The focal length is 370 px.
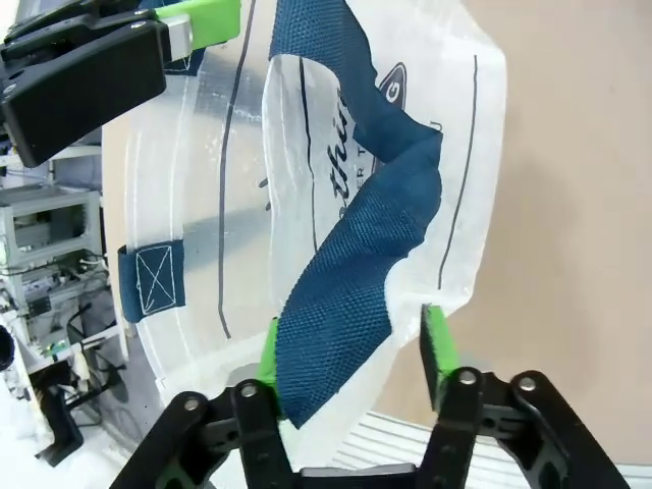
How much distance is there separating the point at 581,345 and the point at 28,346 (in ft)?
6.220

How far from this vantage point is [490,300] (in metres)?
0.348

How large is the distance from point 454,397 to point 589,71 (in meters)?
0.369

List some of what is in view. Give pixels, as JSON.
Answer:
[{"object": "navy strap", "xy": [357, 234]}]

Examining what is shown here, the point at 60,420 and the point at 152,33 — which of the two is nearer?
the point at 152,33

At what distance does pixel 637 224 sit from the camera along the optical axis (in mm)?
275

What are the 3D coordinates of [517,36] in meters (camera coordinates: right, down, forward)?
(0.195, -0.221, 0.295)

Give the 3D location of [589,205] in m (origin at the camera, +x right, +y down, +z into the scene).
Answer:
(0.258, -0.046, 0.295)

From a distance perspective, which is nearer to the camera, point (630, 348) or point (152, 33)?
point (152, 33)

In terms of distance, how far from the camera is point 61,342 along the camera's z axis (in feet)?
4.575

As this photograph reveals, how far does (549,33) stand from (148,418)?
2128 millimetres

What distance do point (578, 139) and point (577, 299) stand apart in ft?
0.527

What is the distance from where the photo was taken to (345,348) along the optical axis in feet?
0.355

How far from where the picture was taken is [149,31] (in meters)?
0.093

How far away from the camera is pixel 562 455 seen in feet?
0.212

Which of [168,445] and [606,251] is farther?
[606,251]

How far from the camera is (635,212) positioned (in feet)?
0.900

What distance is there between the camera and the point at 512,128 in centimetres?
31.5
